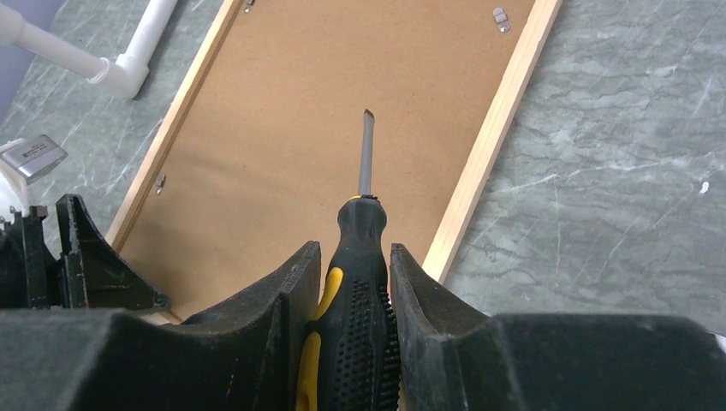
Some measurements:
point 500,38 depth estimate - 29.0 cm
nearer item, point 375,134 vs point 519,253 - point 519,253
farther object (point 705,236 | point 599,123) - point 599,123
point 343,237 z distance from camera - 14.0 cm
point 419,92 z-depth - 30.4 cm
